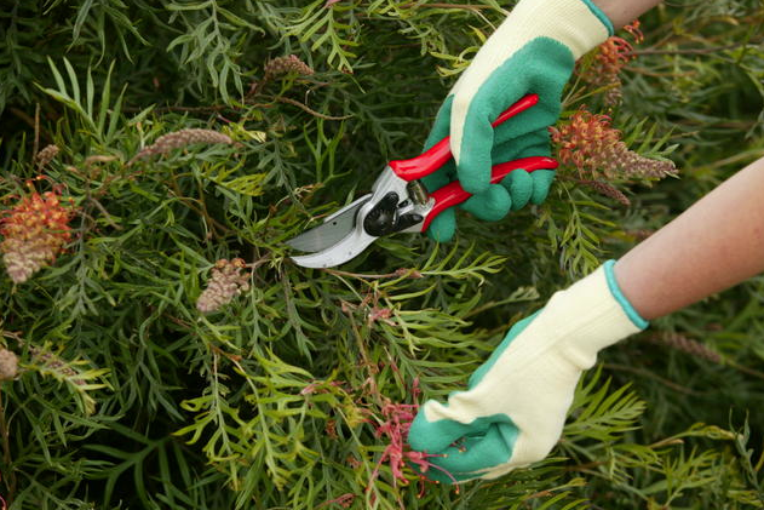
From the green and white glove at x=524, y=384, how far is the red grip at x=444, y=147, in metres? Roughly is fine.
about 0.19 metres
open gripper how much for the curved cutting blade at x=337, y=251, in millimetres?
about 15 millimetres
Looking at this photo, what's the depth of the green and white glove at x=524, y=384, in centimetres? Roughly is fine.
about 89 centimetres
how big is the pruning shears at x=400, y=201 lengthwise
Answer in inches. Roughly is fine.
about 8 inches
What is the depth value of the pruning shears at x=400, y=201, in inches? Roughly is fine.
about 38 inches
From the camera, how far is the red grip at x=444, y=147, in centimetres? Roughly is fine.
about 98 centimetres
